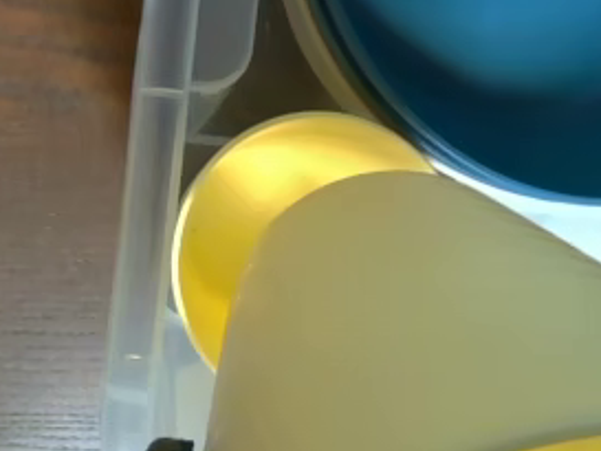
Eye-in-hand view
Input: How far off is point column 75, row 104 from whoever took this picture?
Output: Maybe 25.0 cm.
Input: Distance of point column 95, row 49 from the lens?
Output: It's roughly 25.1 cm from the lens.
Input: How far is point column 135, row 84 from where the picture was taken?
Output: 24.7 cm, roughly.
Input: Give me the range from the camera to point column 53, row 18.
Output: I'd estimate 24.5 cm.
